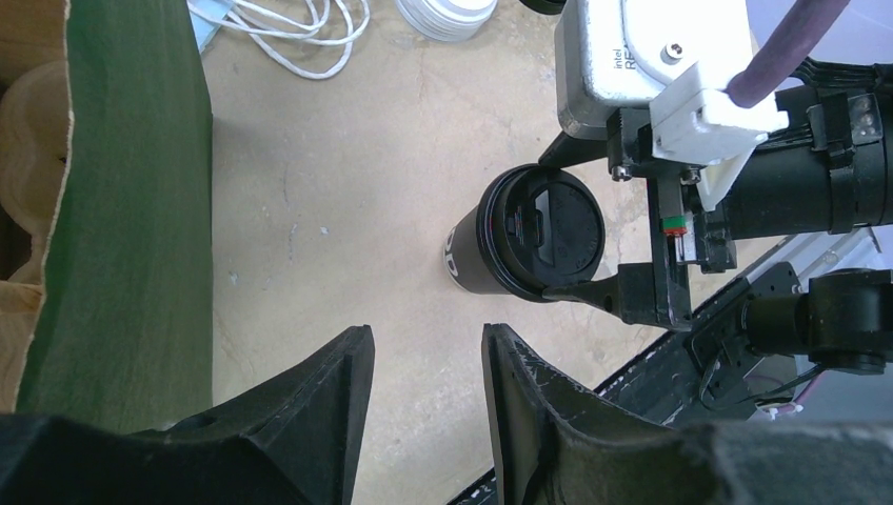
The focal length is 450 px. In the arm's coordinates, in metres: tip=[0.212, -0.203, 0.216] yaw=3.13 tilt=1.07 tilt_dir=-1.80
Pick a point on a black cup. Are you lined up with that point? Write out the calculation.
Black cup: at (526, 244)
Spot straight below the gripper: (336, 341)
Offset right in the image ≈ 0.093 m
Offset up in the image ≈ 0.058 m
Image right, in the arm's axes = (cos(yaw), sin(yaw)) = (cos(3.13), sin(3.13)) = (-1.000, 0.012)
Image up, in the arm's axes = (-sin(yaw), cos(yaw)) = (-0.012, -1.000)
Move = offset right × image right + offset up × image up = 0.093 × (-1.000, 0.012) + 0.058 × (-0.012, -1.000) = (-0.094, -0.057) m
New position = tip + move = (0.212, -0.203) + (-0.094, -0.057) = (0.118, -0.260) m
Length of the move = √((-0.094)² + (-0.057)²) = 0.110 m
Lined up (within 0.02 m)? 0.110 ≥ 0.02, so no
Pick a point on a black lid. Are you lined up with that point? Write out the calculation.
Black lid: at (547, 215)
Spot straight below the gripper: (336, 341)
Offset right in the image ≈ 0.107 m
Offset up in the image ≈ 0.077 m
Image right, in the arm's axes = (cos(yaw), sin(yaw)) = (cos(3.13), sin(3.13)) = (-1.000, 0.012)
Image up, in the arm's axes = (-sin(yaw), cos(yaw)) = (-0.012, -1.000)
Move = offset right × image right + offset up × image up = 0.107 × (-1.000, 0.012) + 0.077 × (-0.012, -1.000) = (-0.108, -0.076) m
New position = tip + move = (0.212, -0.203) + (-0.108, -0.076) = (0.104, -0.279) m
Length of the move = √((-0.108)² + (-0.076)²) = 0.132 m
Lined up (within 0.02 m)? 0.132 ≥ 0.02, so no
